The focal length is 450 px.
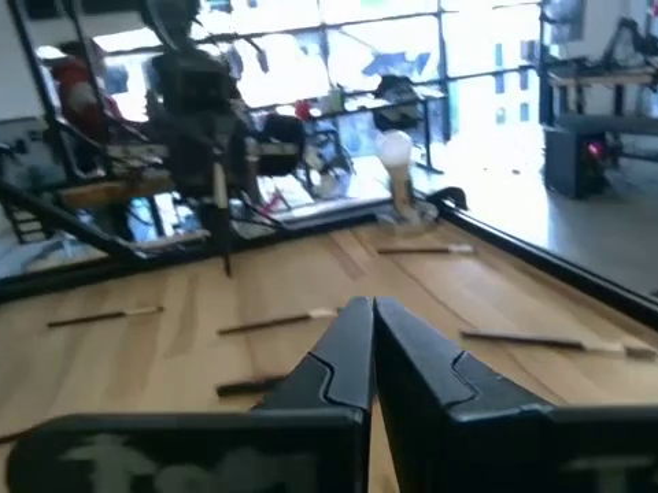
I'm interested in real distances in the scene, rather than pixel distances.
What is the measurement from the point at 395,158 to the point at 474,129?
4168mm

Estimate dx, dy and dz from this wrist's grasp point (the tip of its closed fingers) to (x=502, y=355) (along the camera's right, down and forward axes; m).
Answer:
(0.141, 0.079, 0.283)

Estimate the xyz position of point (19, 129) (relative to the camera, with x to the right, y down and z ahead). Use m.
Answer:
(-1.234, -0.468, 1.785)

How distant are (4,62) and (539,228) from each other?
3.952 m

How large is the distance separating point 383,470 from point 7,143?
193.6 cm

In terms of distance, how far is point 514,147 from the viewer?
4321 millimetres

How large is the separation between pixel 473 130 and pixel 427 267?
4304mm

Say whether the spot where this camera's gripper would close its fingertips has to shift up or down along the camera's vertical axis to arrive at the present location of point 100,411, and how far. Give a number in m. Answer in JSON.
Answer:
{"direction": "down", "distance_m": 0.130}

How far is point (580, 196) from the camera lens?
126.73 inches

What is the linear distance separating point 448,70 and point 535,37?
0.805 m

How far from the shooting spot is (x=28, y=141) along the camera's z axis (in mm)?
1783

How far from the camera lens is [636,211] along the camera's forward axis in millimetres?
2838

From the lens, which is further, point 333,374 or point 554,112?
point 554,112

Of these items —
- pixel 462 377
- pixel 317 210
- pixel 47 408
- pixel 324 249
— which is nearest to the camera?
pixel 462 377

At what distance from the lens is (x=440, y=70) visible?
14.358 ft

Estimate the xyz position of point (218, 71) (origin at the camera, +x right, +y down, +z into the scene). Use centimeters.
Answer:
(-10.4, -16.5, 42.1)

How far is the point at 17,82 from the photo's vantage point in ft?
10.973

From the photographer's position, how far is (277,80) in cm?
411.8

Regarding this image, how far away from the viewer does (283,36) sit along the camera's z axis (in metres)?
4.047

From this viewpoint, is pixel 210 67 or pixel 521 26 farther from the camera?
pixel 521 26

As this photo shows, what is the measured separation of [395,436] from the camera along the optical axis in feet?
0.280

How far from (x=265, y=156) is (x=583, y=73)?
3.793 meters

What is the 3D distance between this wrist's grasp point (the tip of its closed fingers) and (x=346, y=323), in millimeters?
23

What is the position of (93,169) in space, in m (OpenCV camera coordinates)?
(-0.969, -0.319, 1.847)

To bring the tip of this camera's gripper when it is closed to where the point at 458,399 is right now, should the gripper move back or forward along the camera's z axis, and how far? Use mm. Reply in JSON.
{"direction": "back", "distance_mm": 48}

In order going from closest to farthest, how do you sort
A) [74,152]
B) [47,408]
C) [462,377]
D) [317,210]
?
[462,377]
[47,408]
[317,210]
[74,152]

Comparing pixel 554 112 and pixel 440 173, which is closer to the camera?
pixel 554 112
